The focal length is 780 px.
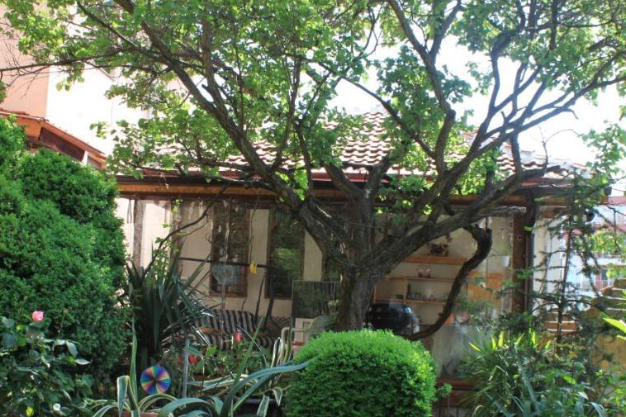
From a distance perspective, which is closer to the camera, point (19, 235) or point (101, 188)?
point (19, 235)

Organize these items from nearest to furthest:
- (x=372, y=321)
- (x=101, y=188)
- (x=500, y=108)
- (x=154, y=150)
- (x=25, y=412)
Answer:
(x=25, y=412)
(x=101, y=188)
(x=500, y=108)
(x=154, y=150)
(x=372, y=321)

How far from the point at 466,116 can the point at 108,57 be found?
3301mm

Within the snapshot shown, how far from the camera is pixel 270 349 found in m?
8.14

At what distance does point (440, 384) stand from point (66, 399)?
5773 millimetres

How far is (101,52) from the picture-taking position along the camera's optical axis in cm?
743

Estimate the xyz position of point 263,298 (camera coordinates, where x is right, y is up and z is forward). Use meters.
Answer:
(-0.76, -1.37, 11.82)

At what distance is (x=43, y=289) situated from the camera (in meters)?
4.81

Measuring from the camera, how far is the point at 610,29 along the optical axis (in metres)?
7.23

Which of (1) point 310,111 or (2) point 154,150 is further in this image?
(2) point 154,150

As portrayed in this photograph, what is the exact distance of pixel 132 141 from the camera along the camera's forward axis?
8.73 meters

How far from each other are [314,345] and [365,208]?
3.16 m

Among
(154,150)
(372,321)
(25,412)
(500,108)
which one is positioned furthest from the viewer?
(372,321)

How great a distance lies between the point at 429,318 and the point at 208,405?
6.91 metres

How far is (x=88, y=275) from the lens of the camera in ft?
17.0

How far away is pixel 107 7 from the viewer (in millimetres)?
7583

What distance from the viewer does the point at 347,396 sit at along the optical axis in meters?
4.51

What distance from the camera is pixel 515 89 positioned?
6942 mm

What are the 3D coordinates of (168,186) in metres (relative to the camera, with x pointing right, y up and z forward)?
(-2.03, 0.31, 10.99)

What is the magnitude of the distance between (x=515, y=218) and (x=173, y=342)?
577cm

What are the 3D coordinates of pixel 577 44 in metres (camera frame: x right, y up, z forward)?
(2.26, 1.40, 6.71)

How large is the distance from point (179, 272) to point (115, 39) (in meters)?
2.29

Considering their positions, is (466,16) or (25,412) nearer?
(25,412)
